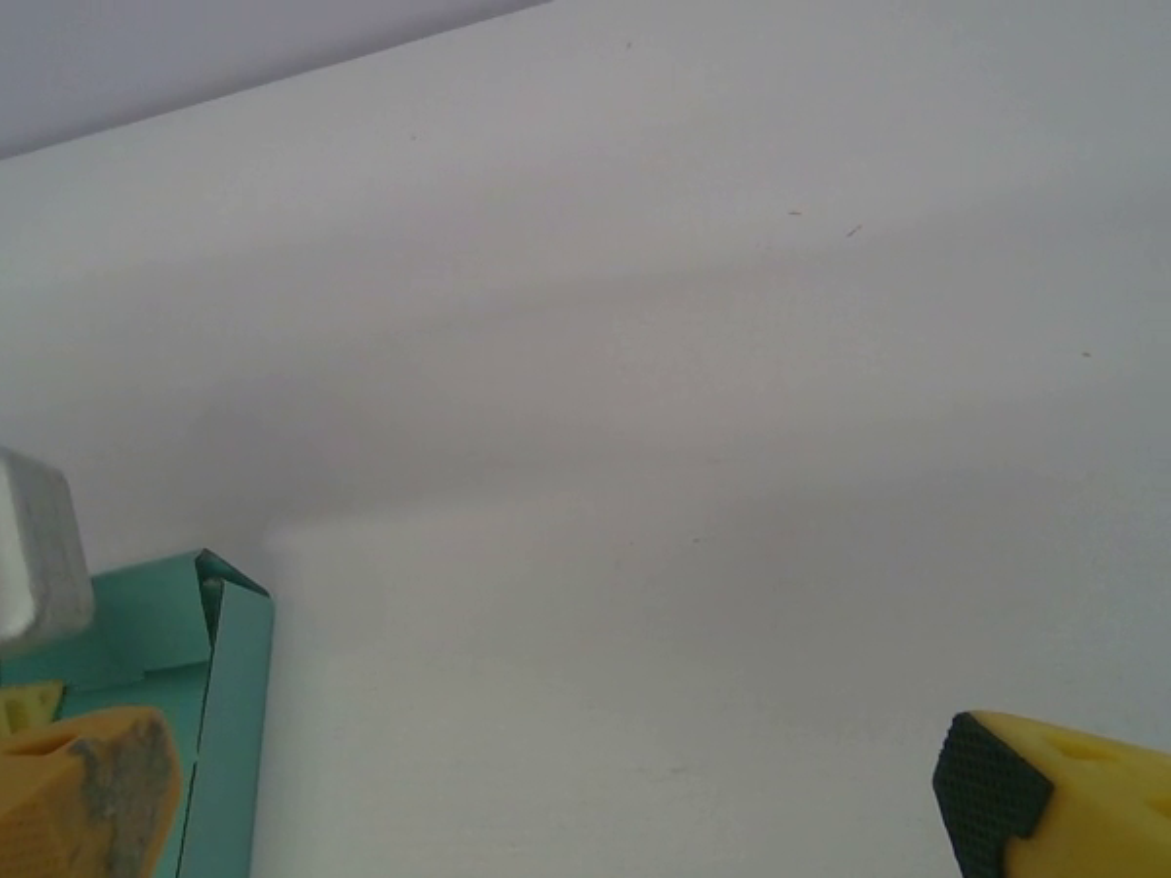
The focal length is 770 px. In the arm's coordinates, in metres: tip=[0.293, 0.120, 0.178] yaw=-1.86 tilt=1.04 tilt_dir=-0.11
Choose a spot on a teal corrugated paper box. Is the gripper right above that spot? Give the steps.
Teal corrugated paper box: pixel (176, 642)
Spot straight below the gripper: (721, 864)
Error right in the image: about -0.195 m
Error up in the image: about 0.079 m
Image right, in the arm's axes = (cos(yaw), sin(yaw)) = (cos(-1.86), sin(-1.86)) = (-0.285, -0.958)
Image up, in the arm's axes = (-sin(yaw), cos(yaw)) = (0.958, -0.285)
Move = error right * image right + error up * image up = -0.195 * (-0.285, -0.958) + 0.079 * (0.958, -0.285) = (0.131, 0.164) m
Goal = tip + move = (0.293, 0.120) + (0.131, 0.164) = (0.424, 0.284) m
Distance to move = sqrt(0.131^2 + 0.164^2) = 0.210 m
Lined up (within 0.02 m)? 0.210 >= 0.02, so no
